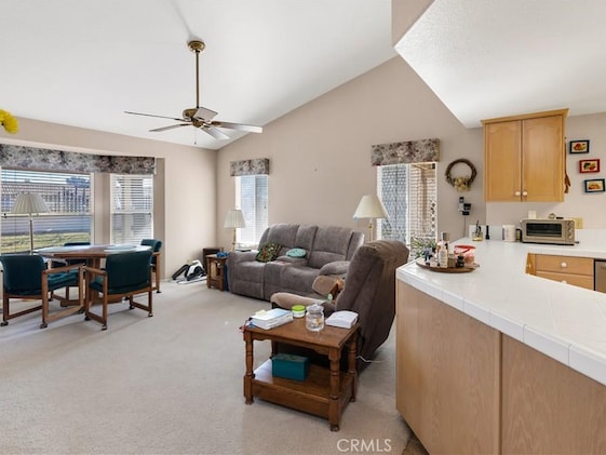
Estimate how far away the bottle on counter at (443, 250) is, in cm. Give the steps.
Edge pixels: (443, 232), (443, 268)
Real size ≈ 21.0 cm
Size in the image = 268 - 232 = 36 px
Focal length ≈ 310 px
Distance = focal length * real size / size in the image = 310 * 21.0 / 36 = 180.8 cm
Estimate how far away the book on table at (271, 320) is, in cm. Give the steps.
Edge pixels: (249, 322), (293, 316)
Real size ≈ 30.6 cm
Size in the image = sqrt((293 - 249)^2 + (322 - 316)^2) = 44 px
Distance = focal length * real size / size in the image = 310 * 30.6 / 44 = 215.6 cm
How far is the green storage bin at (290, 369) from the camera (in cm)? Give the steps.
Edge pixels: (271, 364), (308, 369)
Real size ≈ 26.0 cm
Size in the image = sqrt((308 - 271)^2 + (369 - 364)^2) = 37 px
Distance = focal length * real size / size in the image = 310 * 26.0 / 37 = 217.8 cm
